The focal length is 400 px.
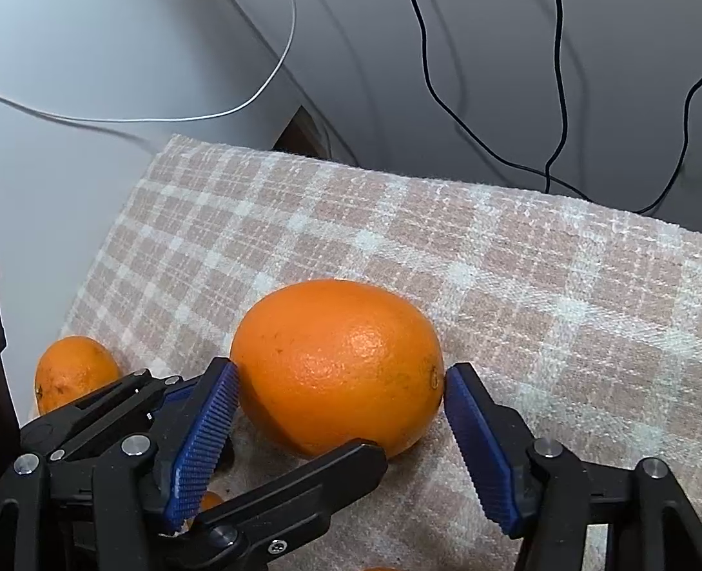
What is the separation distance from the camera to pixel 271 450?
0.564 ft

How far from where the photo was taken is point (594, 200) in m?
0.38

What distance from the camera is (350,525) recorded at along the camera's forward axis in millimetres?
144

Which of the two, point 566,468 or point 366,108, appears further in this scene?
point 366,108

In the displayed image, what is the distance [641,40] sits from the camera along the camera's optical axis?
0.19 metres

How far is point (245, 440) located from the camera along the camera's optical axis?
0.587 feet

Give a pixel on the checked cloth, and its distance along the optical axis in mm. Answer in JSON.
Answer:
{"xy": [559, 271], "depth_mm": 148}

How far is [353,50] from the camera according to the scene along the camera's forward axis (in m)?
0.35

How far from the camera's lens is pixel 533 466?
0.07 metres

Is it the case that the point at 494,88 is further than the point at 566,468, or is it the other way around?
the point at 494,88

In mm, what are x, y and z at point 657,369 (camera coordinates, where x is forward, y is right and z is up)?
(116, 117, -33)

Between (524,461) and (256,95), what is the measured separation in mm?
448

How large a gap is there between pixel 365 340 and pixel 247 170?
18.8 cm

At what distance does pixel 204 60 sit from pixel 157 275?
24.6 centimetres

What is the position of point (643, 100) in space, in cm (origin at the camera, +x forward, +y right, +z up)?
(23.3, 24.0, 14.5)

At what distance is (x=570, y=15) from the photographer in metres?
0.21

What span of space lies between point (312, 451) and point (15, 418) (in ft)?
0.38

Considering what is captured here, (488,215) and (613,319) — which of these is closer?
(613,319)
